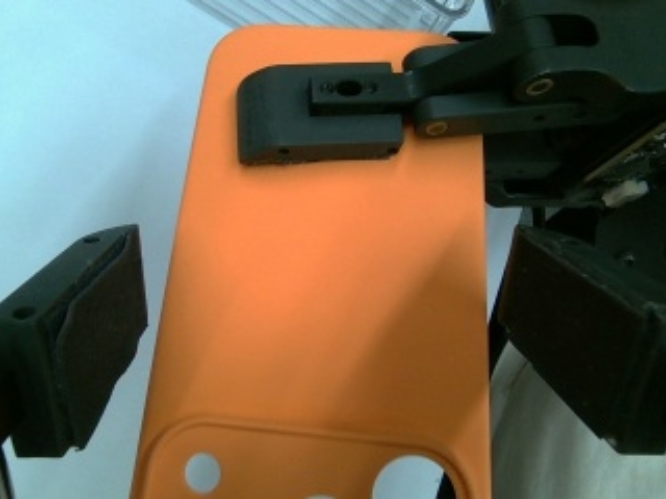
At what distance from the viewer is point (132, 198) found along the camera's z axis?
0.632 feet

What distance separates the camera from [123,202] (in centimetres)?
19.1

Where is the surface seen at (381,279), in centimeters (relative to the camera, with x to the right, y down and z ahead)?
(1.0, 0.7, 10.0)

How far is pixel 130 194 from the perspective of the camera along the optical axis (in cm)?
19.3

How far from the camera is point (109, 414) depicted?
0.541 ft

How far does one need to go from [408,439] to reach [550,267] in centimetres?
4.4

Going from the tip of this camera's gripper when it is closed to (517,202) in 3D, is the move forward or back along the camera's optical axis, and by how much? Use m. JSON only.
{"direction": "forward", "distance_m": 0.028}

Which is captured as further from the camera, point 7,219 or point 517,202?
point 7,219

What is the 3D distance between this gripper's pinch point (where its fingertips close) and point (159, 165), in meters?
0.13

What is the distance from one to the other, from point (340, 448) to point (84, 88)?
19.6 cm

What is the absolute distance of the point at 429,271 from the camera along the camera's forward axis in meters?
0.10

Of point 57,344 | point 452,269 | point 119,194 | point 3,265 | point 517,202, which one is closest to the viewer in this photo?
point 57,344

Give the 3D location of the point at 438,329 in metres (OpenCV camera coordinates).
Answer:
(0.021, 0.016, 0.094)

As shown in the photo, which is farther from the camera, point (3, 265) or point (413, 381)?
point (3, 265)

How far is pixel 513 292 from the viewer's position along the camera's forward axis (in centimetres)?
9.9

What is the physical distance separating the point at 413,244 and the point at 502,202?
0.06m

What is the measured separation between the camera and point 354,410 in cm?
9.4

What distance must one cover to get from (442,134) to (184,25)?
18.8 centimetres

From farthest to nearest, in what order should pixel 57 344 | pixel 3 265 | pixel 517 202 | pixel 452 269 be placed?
pixel 3 265, pixel 517 202, pixel 452 269, pixel 57 344

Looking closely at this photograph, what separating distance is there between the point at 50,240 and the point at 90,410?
12.7 cm

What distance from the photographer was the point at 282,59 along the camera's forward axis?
0.376ft

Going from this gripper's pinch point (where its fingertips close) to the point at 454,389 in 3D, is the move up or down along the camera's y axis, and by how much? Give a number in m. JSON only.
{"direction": "down", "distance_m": 0.023}

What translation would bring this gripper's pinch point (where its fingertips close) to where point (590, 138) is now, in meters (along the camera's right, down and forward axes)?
(0.062, -0.034, 0.002)

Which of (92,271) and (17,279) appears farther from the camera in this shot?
(17,279)

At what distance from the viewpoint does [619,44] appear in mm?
86

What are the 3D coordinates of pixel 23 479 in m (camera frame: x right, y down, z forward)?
(-0.110, 0.082, 0.150)
